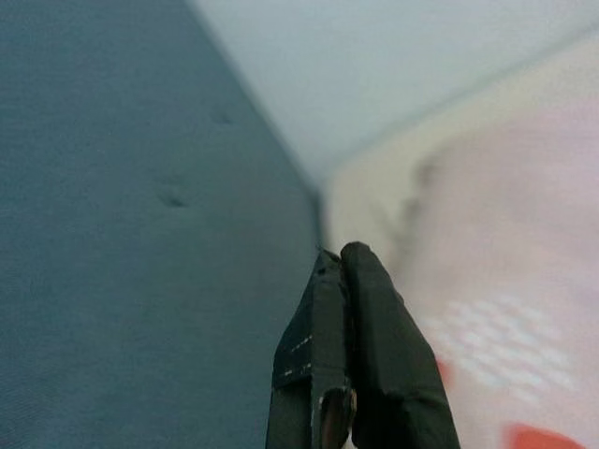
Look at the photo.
- point-to-point distance pixel (x=114, y=120)–pixel (x=57, y=62) (centimetres): 6
- true distance pixel (x=24, y=264) to pixel (x=294, y=398) (centimetres): 19
- spatial distance pixel (x=98, y=107) to pixel (x=104, y=405) (centimetres): 23
- depth diff pixel (x=24, y=264) - pixel (x=294, y=398) (centimetres): 13
- pixel (x=57, y=62) range from camera (centimetres): 29
- pixel (x=98, y=107) depth beyond pixel (x=104, y=405) (centimetres): 12
